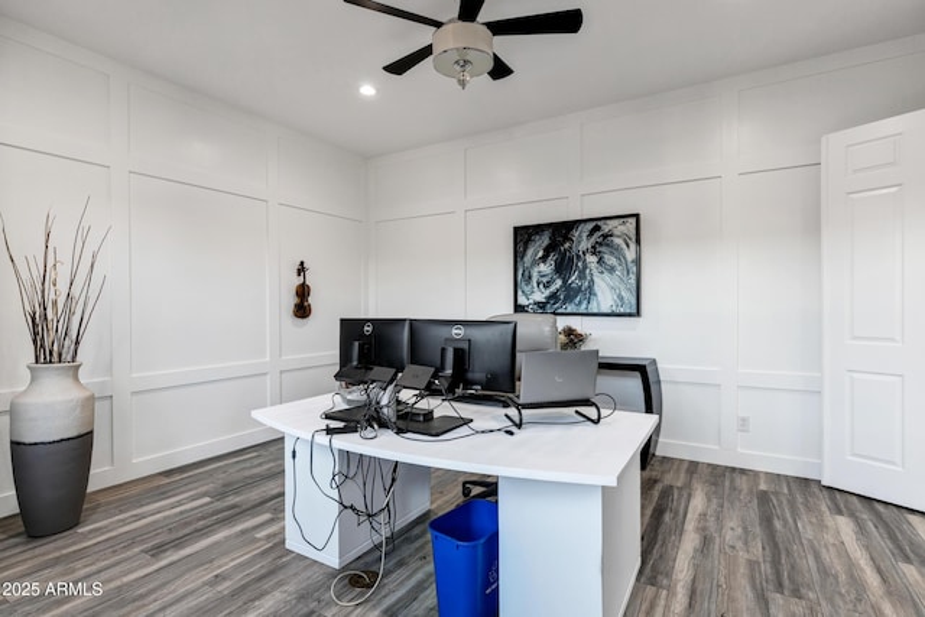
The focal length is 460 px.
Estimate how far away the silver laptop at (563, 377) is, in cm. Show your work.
Edges: (519, 377), (596, 377)
Actual span ≈ 32.7 cm
Span in pixels = 596 − 519 = 77 px
Depth = focal length × actual span / span in pixels = 460 × 32.7 / 77 = 195.4 cm
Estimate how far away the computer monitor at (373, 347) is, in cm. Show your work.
Edges: (339, 343), (408, 343)
Actual span ≈ 33.3 cm
Span in pixels = 408 − 339 = 69 px
Depth = focal length × actual span / span in pixels = 460 × 33.3 / 69 = 222.0 cm
